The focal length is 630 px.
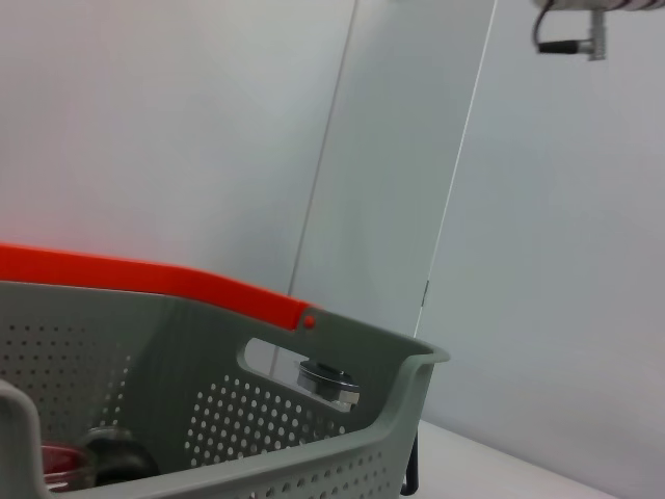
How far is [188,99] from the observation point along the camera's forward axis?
51.8 cm

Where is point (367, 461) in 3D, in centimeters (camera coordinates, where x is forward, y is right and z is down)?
(32.0, 2.1, 10.4)

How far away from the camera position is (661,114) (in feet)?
2.786

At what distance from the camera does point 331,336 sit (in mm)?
449

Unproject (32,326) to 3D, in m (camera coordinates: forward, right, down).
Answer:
(0.428, -0.196, 0.049)

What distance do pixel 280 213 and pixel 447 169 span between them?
0.421 meters

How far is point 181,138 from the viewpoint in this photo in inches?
20.48

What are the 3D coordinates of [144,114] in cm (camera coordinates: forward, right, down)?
(48.7, -13.8, -10.6)

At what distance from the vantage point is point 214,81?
53.7 cm

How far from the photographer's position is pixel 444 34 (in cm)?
86.2

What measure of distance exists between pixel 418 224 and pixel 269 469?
2.374 ft

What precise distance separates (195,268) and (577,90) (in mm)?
639

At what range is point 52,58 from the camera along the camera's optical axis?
419 mm

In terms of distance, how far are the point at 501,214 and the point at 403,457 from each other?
65.9cm

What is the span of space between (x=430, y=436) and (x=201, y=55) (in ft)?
2.033

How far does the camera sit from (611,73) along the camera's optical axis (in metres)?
0.889

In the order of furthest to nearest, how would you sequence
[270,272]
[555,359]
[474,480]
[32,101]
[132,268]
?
1. [555,359]
2. [474,480]
3. [270,272]
4. [132,268]
5. [32,101]

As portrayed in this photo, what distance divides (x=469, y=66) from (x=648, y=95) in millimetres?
250

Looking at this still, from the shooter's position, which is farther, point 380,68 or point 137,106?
point 380,68

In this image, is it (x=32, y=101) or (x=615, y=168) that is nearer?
(x=32, y=101)

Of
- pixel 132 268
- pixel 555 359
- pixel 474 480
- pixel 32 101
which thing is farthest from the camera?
pixel 555 359

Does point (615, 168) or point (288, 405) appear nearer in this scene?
point (288, 405)

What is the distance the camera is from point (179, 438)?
0.498 meters
